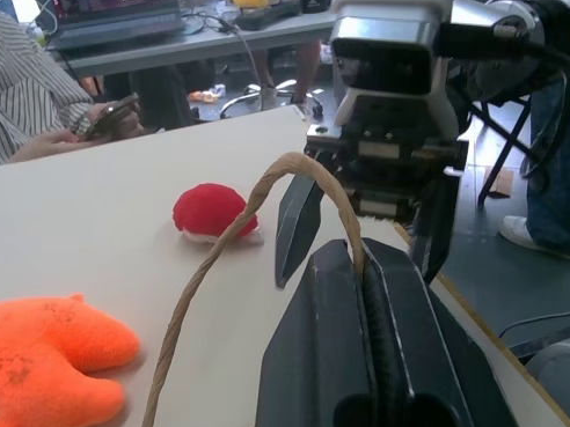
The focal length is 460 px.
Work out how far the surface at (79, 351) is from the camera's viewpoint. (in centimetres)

~26.6 centimetres

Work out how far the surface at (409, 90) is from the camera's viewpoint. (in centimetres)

~20.0 centimetres

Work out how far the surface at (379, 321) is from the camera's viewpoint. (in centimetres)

~6.8 centimetres

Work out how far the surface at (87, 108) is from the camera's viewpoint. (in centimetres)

~93.0 centimetres

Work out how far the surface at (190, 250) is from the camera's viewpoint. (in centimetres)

~39.1 centimetres

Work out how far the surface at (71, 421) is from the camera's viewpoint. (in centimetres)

~24.0 centimetres

